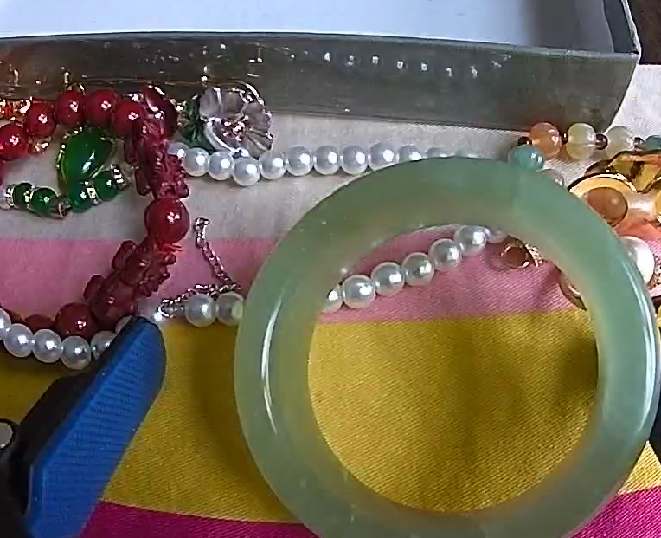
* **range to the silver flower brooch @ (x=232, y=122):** 5.4 in
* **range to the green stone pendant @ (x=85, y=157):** 5.7 in
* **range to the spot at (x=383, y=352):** 4.6 in
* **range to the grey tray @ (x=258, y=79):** 5.5 in
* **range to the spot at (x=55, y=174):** 6.0 in
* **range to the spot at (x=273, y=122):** 5.9 in
